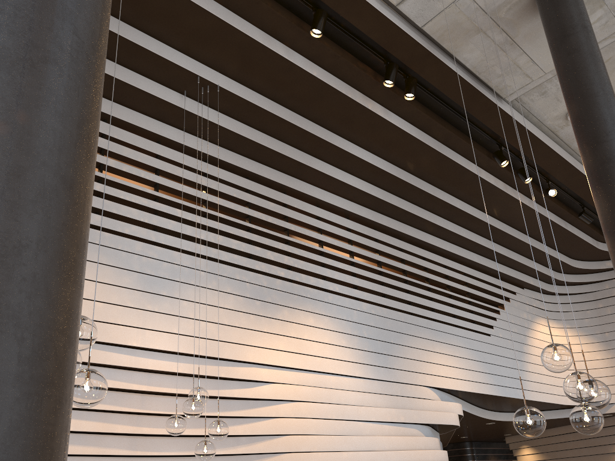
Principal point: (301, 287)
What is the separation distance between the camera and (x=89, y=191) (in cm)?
100

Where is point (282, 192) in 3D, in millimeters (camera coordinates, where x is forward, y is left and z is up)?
(6898, 245, 1235)

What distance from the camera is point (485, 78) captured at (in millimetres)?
6238

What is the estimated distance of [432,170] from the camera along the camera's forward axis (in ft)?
24.9

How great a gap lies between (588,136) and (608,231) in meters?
0.85

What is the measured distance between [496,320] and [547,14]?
225 inches

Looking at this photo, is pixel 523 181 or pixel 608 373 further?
pixel 608 373

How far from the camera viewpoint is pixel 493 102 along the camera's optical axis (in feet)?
21.5

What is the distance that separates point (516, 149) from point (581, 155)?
342cm

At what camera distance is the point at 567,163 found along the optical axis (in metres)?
7.94

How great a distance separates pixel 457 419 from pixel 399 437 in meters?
1.59

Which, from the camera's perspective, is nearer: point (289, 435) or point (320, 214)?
point (289, 435)

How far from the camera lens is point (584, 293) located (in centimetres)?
1142

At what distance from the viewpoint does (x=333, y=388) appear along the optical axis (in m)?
6.27

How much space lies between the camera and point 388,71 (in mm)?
5832

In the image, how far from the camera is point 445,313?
8600mm

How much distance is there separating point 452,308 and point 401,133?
3.23m

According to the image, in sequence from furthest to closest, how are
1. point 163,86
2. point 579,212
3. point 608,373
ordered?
point 608,373 → point 579,212 → point 163,86

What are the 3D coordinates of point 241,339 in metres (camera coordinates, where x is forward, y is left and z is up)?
(5.55, 0.63, -0.54)

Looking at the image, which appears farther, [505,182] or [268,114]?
[505,182]

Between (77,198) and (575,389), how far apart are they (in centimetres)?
273

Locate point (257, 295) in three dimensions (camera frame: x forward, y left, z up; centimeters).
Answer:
(589, 49, -8)

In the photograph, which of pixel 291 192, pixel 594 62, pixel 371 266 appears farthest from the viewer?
pixel 371 266
